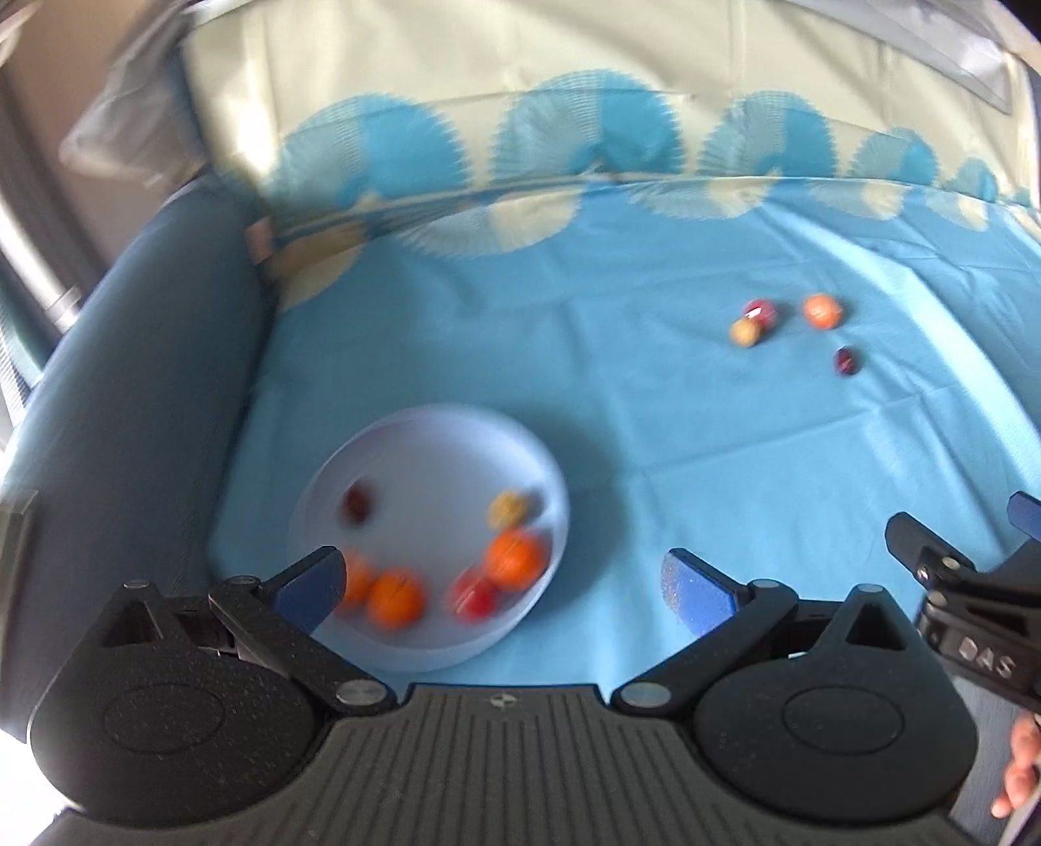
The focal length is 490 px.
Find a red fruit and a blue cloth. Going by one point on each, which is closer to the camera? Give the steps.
Red fruit: pixel (472, 597), depth ≈ 29.1 cm
Blue cloth: pixel (764, 462), depth ≈ 34.6 cm
Compare the depths: 29.1 < 34.6
Answer: red fruit
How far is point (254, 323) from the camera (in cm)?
51.0
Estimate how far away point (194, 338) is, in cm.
39.7
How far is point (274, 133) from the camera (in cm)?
47.2
